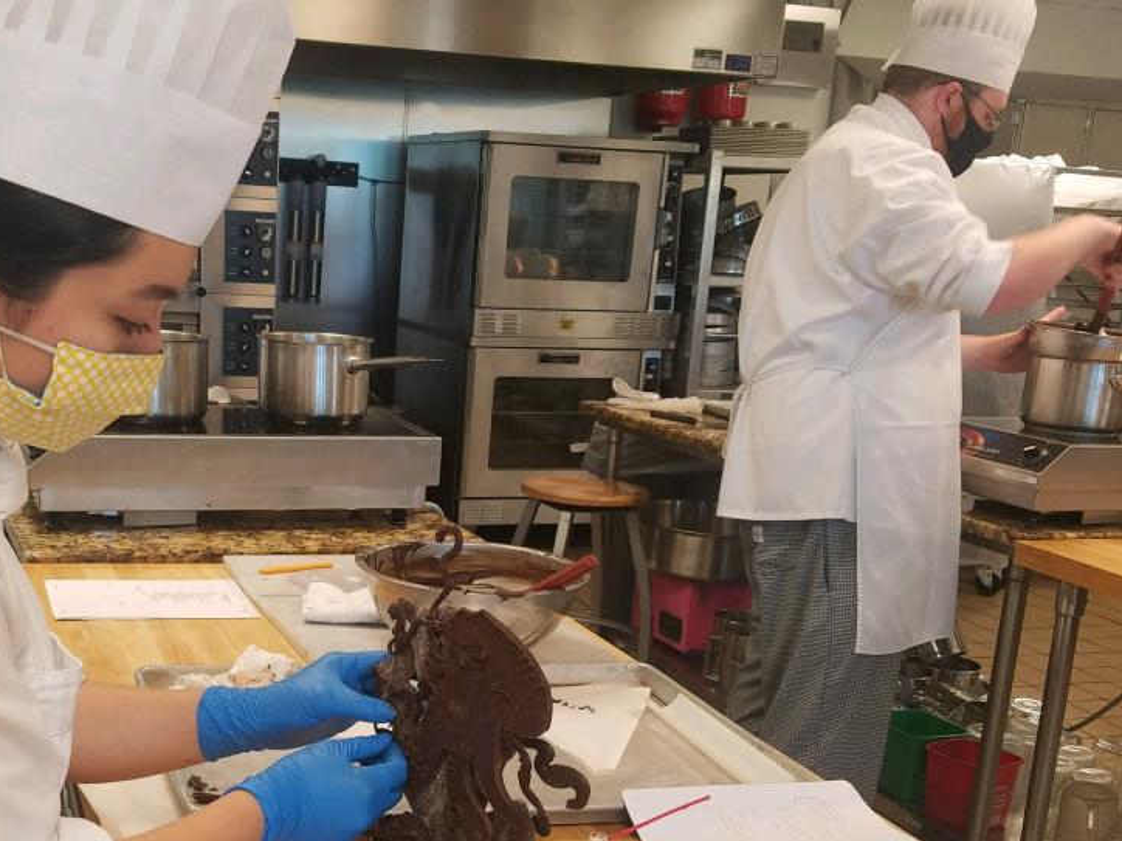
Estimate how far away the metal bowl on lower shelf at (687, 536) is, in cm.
430.9
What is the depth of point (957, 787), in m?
3.23
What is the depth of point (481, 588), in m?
1.91
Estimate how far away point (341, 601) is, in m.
2.13
